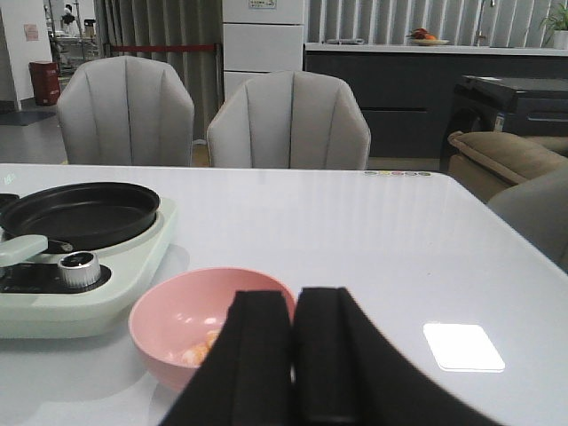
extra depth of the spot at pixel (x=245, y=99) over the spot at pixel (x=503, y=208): 610 millimetres
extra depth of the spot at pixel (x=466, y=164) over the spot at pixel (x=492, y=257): 990 millimetres
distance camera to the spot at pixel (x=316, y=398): 79 millimetres
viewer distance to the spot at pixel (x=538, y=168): 1240 millimetres
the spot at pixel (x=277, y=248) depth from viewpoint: 582 millimetres
